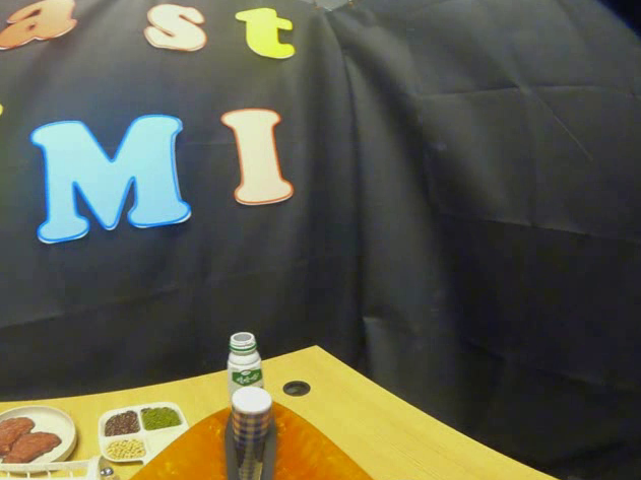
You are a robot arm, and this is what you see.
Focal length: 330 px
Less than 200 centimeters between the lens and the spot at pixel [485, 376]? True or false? True
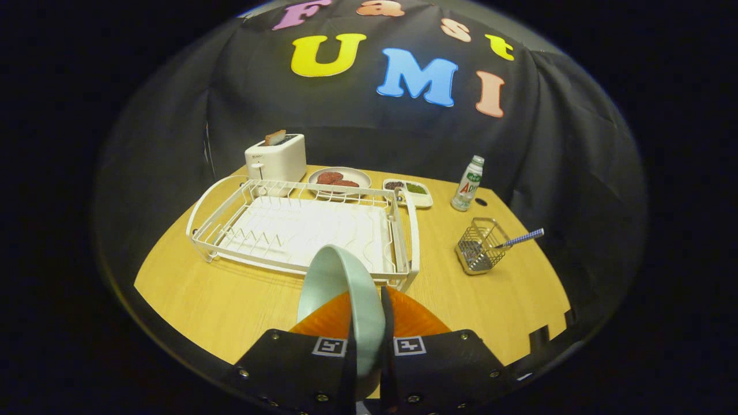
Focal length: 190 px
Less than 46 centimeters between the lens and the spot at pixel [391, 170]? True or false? False
